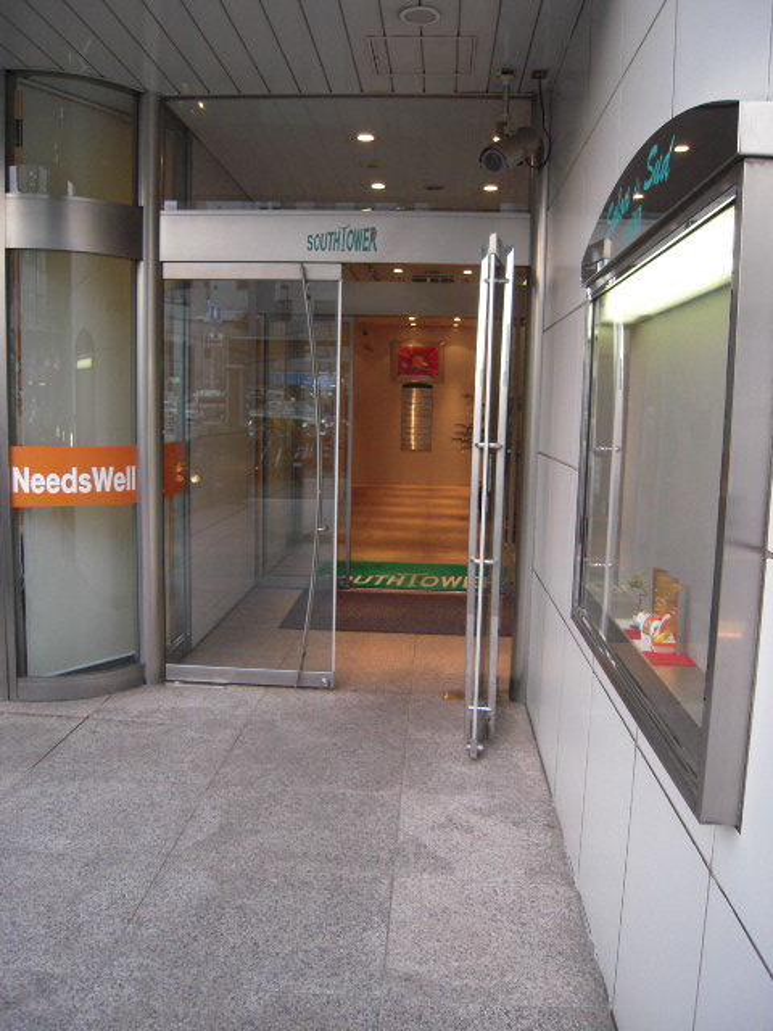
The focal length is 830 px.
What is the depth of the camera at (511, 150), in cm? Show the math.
Edges: (479, 158), (542, 141)
Physical span ≈ 30.2 cm
Span in pixels = √((542 - 479)² + (158 - 141)²) = 65 px
Depth = focal length · physical span / span in pixels = 830 · 30.2 / 65 = 385.6 cm
